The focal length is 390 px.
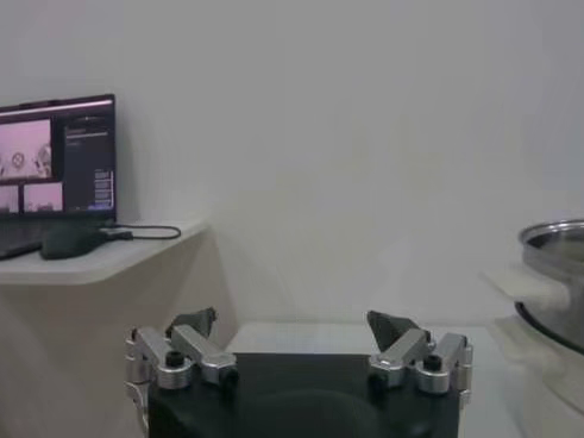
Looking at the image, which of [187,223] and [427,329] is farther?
[187,223]

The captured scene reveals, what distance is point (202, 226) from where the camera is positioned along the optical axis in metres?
0.76

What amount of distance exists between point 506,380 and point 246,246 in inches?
18.61

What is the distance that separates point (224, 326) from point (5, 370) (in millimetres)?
606

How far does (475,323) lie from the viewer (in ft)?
2.30

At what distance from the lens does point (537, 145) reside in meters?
0.65

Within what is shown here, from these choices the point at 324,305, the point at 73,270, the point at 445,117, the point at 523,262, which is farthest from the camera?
the point at 324,305

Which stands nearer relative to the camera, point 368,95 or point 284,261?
point 368,95

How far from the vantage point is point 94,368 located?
2.884ft

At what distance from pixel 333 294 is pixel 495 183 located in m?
0.34

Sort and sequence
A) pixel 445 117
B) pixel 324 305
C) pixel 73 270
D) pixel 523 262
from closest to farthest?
pixel 523 262 < pixel 73 270 < pixel 445 117 < pixel 324 305

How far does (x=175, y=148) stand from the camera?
76.6 cm

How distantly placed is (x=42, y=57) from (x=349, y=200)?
27.65 inches

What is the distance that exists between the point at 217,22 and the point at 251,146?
23.9 centimetres

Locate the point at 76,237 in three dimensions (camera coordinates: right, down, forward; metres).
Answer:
(-0.296, 0.025, 0.524)

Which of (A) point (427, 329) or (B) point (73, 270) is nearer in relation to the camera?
(B) point (73, 270)

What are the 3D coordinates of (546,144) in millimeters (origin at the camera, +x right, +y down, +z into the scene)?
(413, -121, 646)

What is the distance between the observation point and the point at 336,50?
686mm

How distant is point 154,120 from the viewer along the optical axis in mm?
767

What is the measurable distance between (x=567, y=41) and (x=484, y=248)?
0.35 m

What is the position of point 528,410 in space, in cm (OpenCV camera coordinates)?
(24.9, 20.0, 41.6)

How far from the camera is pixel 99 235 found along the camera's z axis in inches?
22.58

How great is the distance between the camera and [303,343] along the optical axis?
669mm
